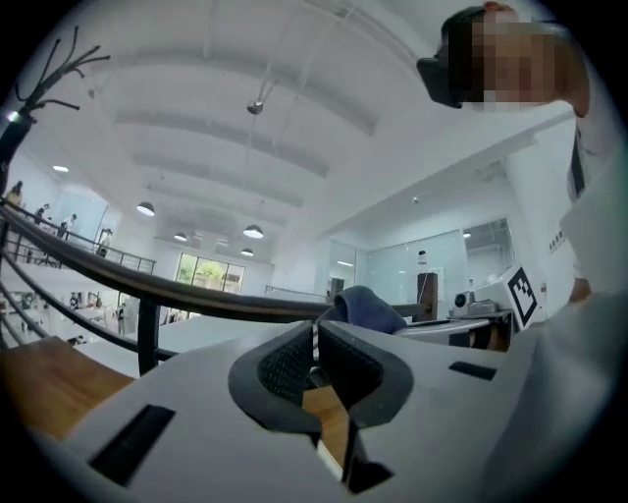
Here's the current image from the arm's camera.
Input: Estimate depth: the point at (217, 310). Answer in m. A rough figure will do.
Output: 0.37 meters
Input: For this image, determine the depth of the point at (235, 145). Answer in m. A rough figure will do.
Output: 2.97 meters
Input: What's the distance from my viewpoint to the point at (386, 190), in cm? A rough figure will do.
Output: 223 centimeters
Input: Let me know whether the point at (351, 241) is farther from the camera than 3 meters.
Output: Yes
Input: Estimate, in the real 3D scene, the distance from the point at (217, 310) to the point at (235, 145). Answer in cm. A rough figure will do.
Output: 416 centimeters
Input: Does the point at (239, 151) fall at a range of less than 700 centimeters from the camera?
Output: Yes
